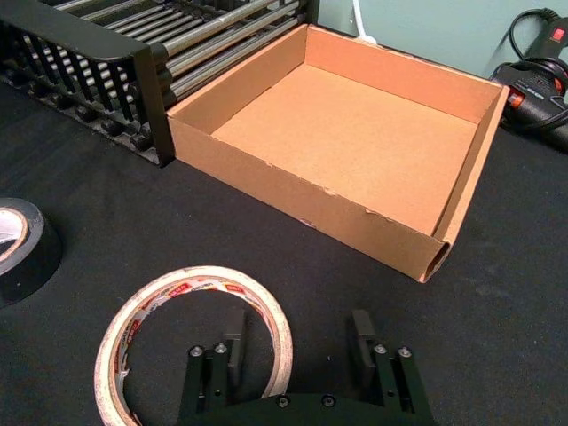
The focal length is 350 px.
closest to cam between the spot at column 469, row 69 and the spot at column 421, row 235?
The spot at column 421, row 235
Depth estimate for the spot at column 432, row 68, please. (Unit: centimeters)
About 31.5 cm
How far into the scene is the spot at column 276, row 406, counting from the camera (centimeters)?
About 11.7 cm
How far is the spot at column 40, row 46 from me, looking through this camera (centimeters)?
About 26.1 cm
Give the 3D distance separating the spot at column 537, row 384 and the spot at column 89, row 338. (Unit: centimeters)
About 22.8 cm
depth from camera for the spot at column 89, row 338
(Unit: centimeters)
About 17.7 cm
